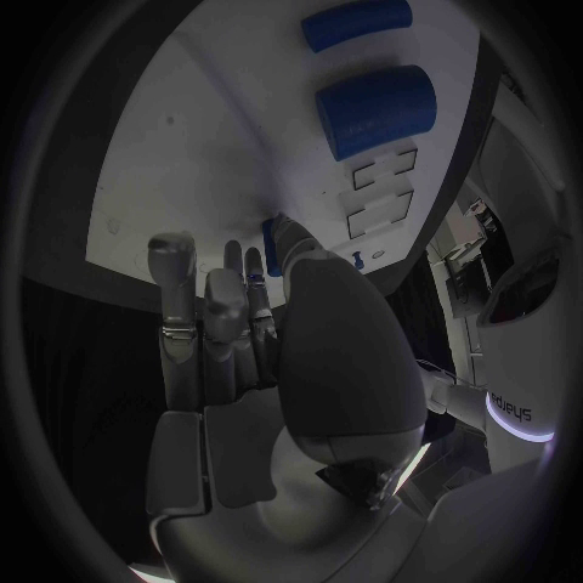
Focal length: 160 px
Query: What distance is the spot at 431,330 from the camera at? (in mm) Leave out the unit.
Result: 1003
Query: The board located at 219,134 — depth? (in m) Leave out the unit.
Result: 0.065
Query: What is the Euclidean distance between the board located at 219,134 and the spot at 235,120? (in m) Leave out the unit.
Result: 0.010
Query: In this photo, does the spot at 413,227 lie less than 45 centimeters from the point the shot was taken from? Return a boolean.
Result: true
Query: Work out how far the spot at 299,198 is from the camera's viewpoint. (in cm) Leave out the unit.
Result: 13.4
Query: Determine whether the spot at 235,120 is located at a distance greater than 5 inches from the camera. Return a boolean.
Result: false
